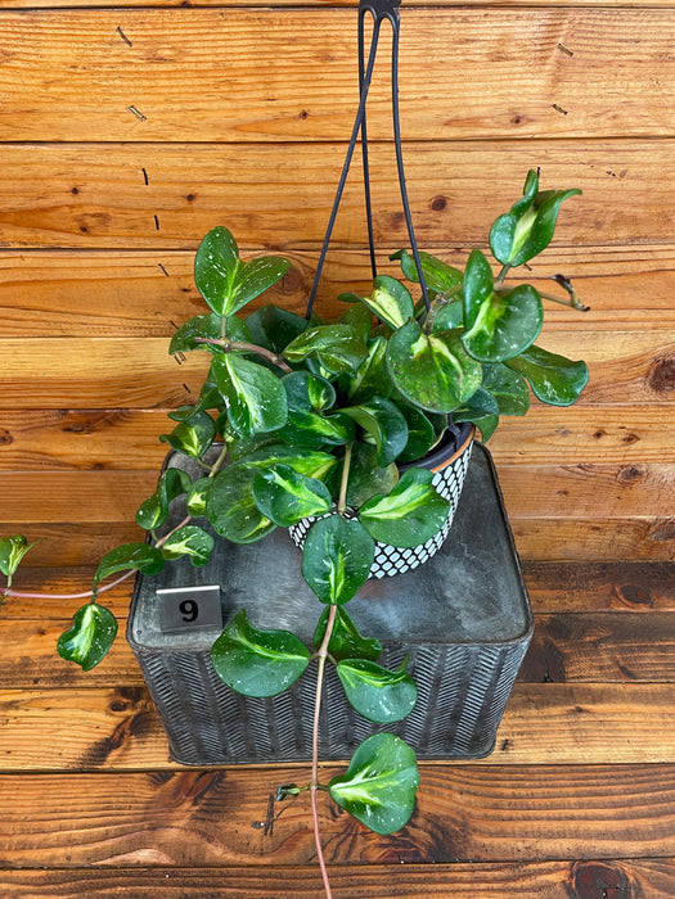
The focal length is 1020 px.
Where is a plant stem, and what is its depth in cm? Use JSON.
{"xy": [315, 744], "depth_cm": 65.0}
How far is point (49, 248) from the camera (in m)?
0.84
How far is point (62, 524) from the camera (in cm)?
102.8
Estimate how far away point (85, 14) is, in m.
0.73
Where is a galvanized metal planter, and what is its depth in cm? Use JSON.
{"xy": [401, 610], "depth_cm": 78.8}
